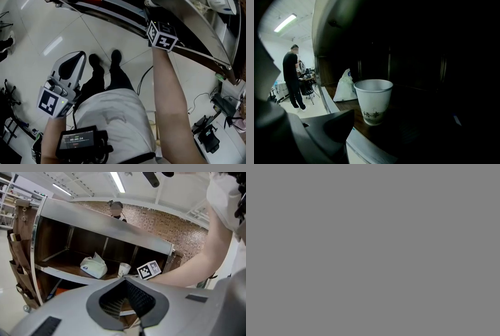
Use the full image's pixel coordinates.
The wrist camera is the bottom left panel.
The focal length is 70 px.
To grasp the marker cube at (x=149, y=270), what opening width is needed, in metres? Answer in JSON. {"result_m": 0.065}
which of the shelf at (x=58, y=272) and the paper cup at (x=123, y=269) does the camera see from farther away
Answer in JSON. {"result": "paper cup"}
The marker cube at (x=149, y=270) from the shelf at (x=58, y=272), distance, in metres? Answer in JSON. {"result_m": 0.417}
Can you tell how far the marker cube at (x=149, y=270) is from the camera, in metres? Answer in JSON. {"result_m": 0.272}
